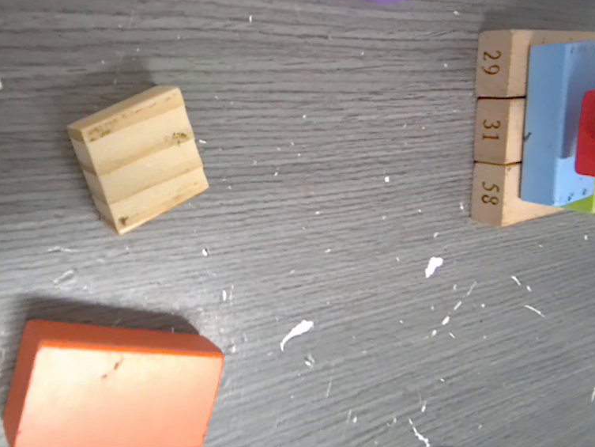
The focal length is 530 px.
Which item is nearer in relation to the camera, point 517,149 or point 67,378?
point 67,378

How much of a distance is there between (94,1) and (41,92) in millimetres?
27

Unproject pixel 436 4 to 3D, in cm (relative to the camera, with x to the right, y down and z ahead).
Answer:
(5.1, -8.0, 21.9)

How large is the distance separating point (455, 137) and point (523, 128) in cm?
2.6

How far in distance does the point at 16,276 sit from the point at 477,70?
199 millimetres

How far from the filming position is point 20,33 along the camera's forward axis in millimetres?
120

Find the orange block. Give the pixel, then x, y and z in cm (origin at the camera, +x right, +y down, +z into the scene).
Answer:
(112, 388), at (-5.2, 4.3, 14.4)

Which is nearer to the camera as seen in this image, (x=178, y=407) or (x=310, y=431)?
(x=178, y=407)

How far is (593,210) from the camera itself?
26.4cm

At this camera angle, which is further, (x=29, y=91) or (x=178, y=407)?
(x=178, y=407)

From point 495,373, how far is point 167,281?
0.648 feet

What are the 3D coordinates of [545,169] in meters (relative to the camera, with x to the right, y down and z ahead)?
(0.095, -0.022, 0.243)

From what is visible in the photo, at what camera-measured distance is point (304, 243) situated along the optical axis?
0.20 m

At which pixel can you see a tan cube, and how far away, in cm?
(138, 159), 13.5 cm

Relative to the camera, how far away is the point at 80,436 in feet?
0.46

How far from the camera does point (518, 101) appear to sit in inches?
9.44

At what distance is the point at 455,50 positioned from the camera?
232 mm

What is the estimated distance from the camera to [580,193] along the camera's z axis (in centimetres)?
25.3

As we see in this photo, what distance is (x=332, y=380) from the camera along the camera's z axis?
22.4 cm
